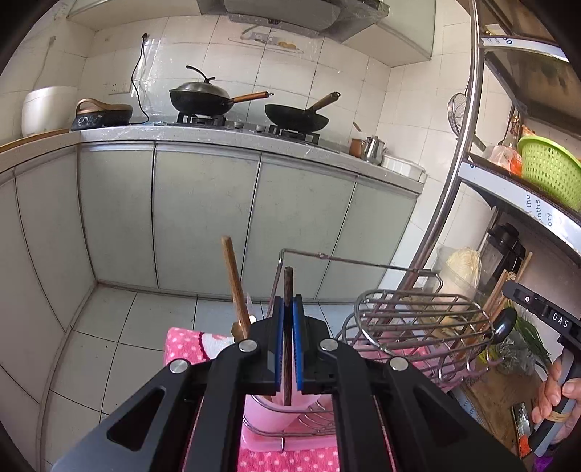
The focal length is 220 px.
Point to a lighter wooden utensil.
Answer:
[234, 287]

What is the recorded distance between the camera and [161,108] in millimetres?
958

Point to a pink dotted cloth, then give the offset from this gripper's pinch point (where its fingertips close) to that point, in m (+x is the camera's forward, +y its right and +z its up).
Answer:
(189, 345), offset (0.168, -0.154, -0.119)

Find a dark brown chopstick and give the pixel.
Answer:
(288, 291)

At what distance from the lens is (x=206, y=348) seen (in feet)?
1.012

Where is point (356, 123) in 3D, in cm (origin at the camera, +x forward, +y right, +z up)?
(125.0, 43.8, 80.0)

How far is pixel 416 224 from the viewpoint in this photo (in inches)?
38.32

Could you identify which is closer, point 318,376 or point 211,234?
point 318,376

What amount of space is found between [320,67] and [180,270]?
136.8 centimetres

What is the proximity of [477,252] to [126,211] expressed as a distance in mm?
1187

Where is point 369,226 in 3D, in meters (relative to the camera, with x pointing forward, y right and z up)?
(0.986, 0.375, 0.094)

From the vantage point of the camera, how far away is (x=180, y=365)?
0.066 meters

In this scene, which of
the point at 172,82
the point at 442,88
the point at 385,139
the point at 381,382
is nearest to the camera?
the point at 381,382

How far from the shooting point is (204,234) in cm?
83.9

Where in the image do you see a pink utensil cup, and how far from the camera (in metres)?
[276, 418], 0.152 metres

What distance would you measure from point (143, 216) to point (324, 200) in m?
0.728

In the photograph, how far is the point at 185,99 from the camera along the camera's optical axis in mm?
726

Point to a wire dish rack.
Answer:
(418,316)

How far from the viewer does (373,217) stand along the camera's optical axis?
0.968m

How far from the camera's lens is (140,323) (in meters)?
0.784

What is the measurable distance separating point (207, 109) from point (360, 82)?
995mm

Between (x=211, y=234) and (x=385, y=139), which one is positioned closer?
(x=211, y=234)
